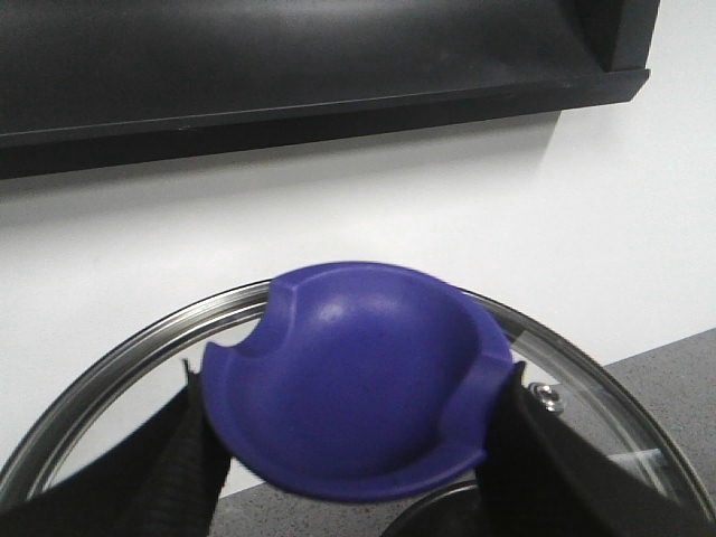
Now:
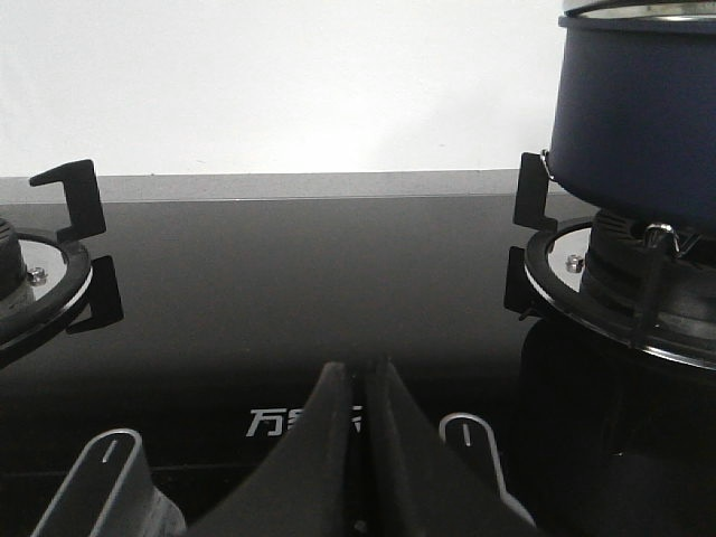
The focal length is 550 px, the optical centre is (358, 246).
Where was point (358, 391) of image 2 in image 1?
on the gripper
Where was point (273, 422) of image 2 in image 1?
out of view
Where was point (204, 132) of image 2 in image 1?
out of view
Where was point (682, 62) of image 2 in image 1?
out of view
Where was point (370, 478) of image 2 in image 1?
on the gripper
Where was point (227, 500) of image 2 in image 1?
on the gripper
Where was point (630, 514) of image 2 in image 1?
out of view
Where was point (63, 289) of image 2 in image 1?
out of view
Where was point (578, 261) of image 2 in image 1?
out of view
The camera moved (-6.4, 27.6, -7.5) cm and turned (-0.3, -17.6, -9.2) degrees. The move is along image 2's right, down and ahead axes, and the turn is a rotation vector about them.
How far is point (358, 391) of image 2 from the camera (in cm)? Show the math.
Same point in image 1: it moves with the camera, so can't triangulate
Estimated depth ≈ 11.2 cm
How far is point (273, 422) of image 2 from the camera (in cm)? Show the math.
Same point in image 1: out of view, so can't triangulate
Estimated depth ≈ 23.0 cm
